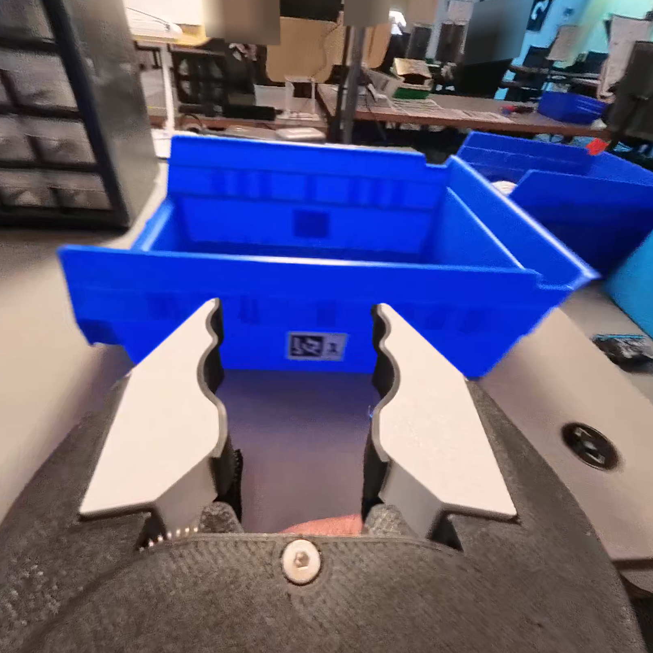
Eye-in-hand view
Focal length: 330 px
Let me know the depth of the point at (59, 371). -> About 21.6 centimetres.
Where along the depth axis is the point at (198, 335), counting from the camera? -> It's 10.6 centimetres away.
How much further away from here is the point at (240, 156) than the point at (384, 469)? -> The point at (240, 156) is 24.4 centimetres farther back.
